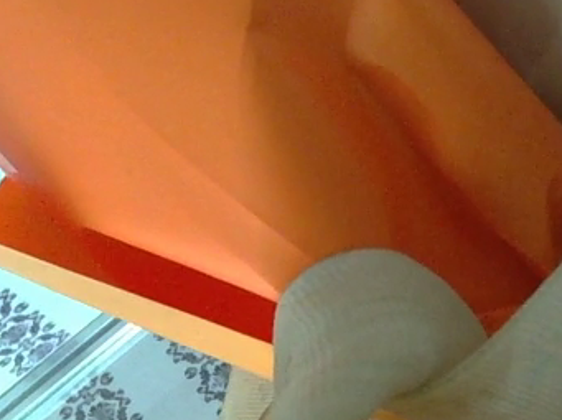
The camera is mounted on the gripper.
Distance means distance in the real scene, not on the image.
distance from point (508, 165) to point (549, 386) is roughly 26 mm
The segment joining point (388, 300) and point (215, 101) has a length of 28 mm.
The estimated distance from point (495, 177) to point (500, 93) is 10 mm.
